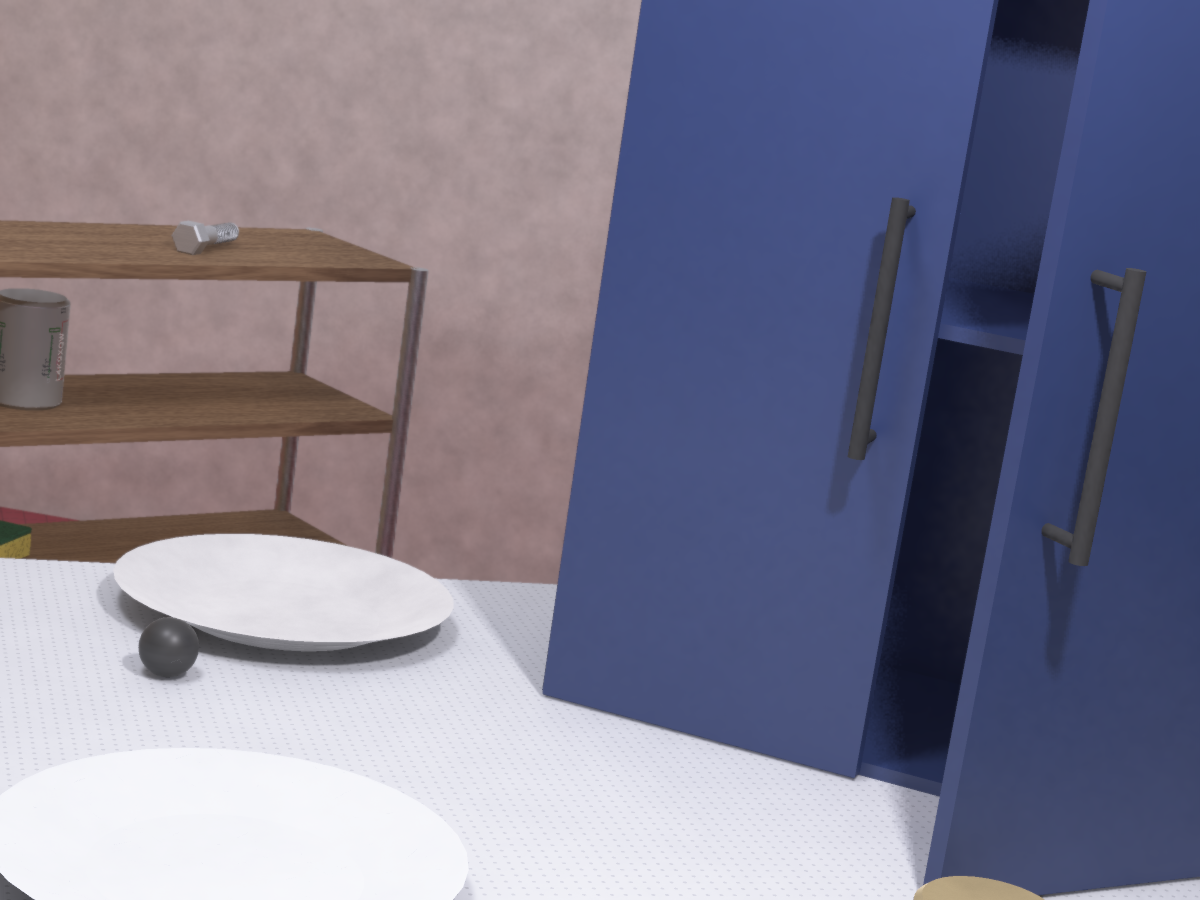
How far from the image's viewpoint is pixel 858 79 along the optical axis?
144.3 cm

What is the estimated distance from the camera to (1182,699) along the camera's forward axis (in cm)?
138.8

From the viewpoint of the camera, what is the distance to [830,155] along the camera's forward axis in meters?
1.457

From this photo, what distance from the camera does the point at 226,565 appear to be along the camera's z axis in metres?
1.752

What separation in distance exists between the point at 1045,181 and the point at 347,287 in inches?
101.89

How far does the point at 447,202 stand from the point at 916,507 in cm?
244.1

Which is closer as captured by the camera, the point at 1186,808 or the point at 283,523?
the point at 1186,808

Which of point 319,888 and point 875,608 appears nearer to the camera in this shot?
point 319,888

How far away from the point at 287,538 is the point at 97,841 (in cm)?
55.8

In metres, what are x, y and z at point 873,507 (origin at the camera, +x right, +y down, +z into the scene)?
(0.177, 0.037, 1.486)

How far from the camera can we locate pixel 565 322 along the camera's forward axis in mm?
4077

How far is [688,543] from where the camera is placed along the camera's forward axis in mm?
1537

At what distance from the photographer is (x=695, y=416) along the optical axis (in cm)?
152.0

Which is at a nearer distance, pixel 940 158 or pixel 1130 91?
pixel 1130 91

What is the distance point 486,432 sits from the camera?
4138 mm

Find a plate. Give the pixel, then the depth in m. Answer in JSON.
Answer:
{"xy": [283, 590], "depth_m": 1.733}

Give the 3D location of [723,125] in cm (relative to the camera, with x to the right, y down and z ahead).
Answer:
(7.9, -20.9, 147.9)

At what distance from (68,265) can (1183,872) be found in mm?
1232
